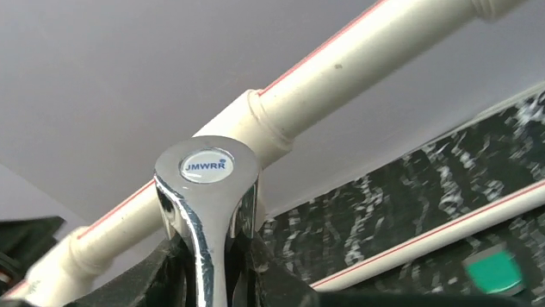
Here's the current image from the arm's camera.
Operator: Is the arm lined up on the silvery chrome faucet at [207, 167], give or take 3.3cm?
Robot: Yep.
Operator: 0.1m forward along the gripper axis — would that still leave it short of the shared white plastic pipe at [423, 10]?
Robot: Nope.
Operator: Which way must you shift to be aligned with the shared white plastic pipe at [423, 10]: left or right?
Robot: right
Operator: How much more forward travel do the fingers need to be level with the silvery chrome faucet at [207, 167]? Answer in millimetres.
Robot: 21
